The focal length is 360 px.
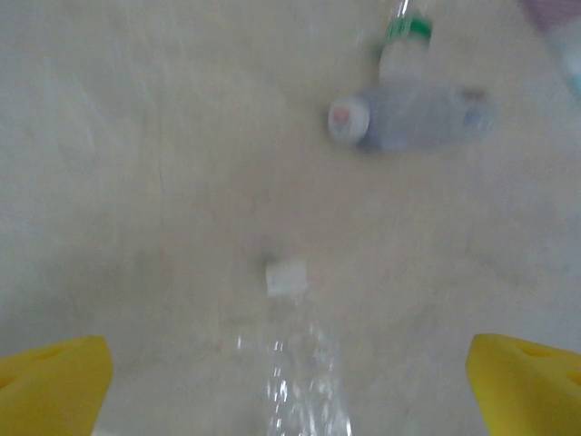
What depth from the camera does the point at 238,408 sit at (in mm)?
266

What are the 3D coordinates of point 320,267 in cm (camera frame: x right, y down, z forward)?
(3.0, 4.1, 30.6)

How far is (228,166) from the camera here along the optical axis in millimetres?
268

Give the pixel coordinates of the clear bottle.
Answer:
(295, 386)

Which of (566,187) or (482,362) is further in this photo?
(566,187)

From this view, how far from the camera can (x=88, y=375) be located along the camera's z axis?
0.084 m

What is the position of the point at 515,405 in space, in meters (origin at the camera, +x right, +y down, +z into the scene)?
(0.049, 0.040, 0.076)

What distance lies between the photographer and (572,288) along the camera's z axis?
1.721ft

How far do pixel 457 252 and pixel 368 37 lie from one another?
246mm

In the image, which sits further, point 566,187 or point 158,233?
point 566,187

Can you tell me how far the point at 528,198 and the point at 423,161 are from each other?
0.209 metres

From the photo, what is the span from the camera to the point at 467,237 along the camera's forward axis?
0.406 metres

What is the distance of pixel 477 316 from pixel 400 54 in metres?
0.302

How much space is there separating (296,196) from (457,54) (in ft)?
0.903

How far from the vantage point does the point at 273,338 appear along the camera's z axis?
0.281 metres

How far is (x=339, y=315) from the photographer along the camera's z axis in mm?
315

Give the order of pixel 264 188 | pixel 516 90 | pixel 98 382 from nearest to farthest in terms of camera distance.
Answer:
pixel 98 382
pixel 264 188
pixel 516 90

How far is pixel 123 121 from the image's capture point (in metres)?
0.233
